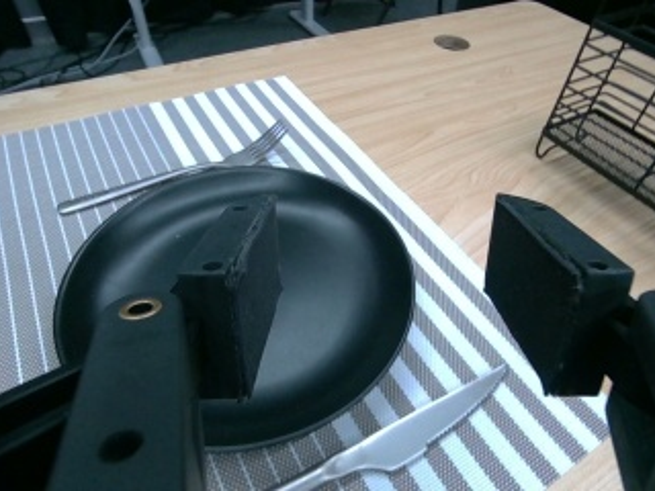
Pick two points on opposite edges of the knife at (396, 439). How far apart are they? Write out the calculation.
True span ≈ 1.9 cm
Endpoints: (390, 427), (408, 461)
Span in pixels = √((408 − 390)² + (461 − 427)²) = 38 px
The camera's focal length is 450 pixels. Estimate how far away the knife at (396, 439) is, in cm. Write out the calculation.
Distance from the camera = focal length × true span ÷ span in pixels = 450 × 1.9 ÷ 38 = 22.5 cm
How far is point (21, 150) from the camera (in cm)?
38.7
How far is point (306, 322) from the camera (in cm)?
28.4
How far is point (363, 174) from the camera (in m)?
0.39
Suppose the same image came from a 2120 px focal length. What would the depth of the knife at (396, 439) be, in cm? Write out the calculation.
Distance from the camera = focal length × true span ÷ span in pixels = 2120 × 1.9 ÷ 38 = 106.0 cm
